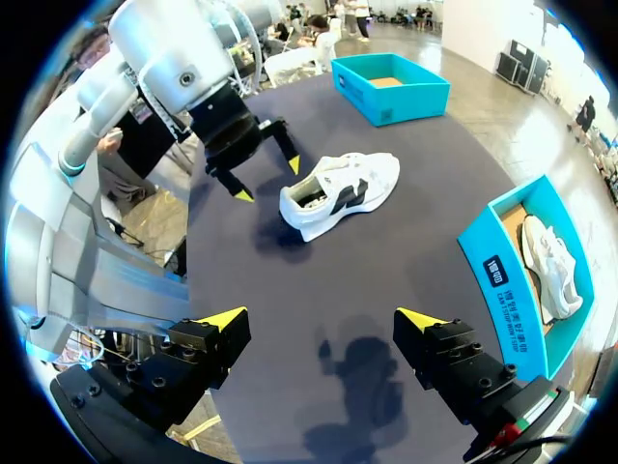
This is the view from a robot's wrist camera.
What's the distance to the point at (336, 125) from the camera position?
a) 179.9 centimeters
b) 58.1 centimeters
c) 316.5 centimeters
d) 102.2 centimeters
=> b) 58.1 centimeters
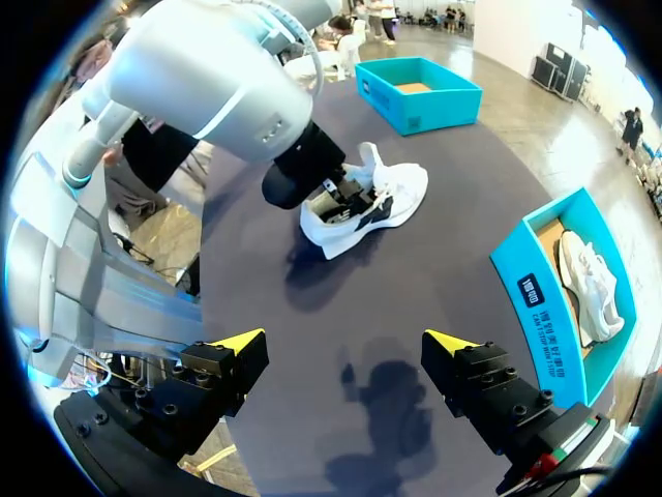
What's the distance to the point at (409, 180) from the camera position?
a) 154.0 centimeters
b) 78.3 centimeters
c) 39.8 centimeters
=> c) 39.8 centimeters
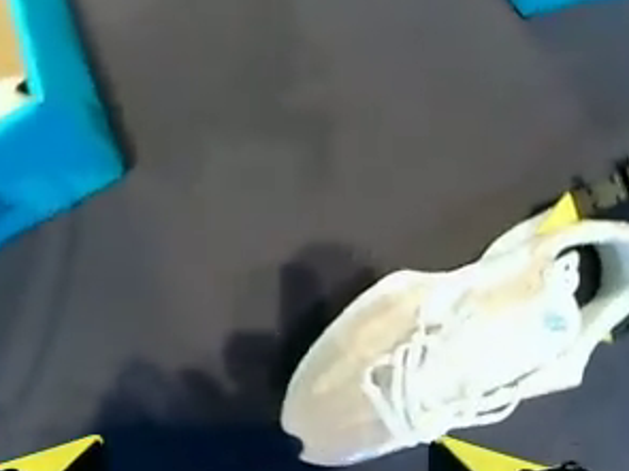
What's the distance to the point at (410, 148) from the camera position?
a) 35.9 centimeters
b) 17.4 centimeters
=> a) 35.9 centimeters
